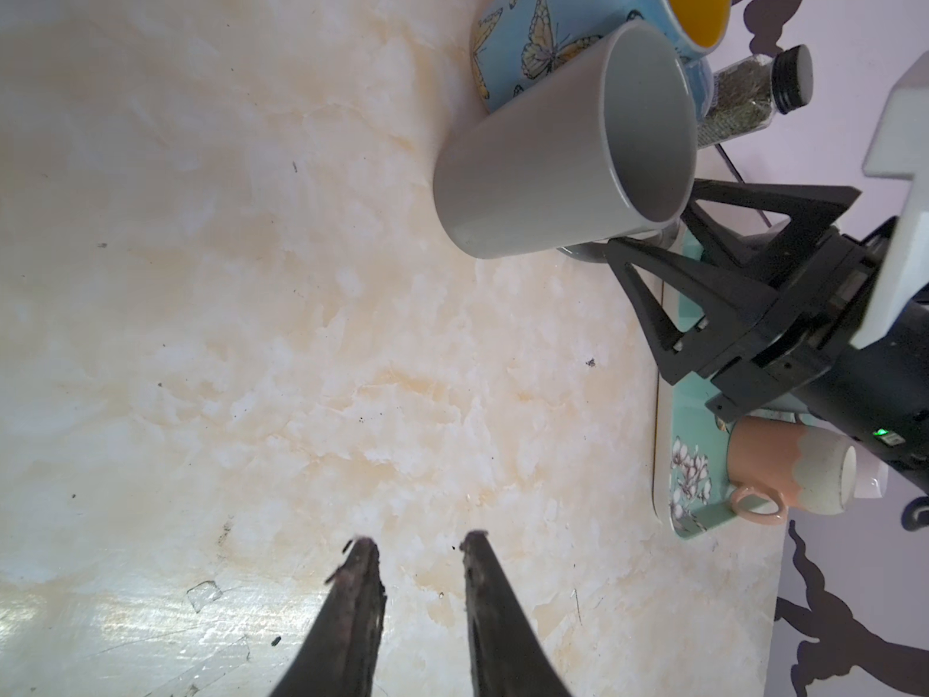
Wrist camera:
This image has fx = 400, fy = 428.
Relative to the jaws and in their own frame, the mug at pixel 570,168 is 68mm right, 72mm up and 119mm forward.
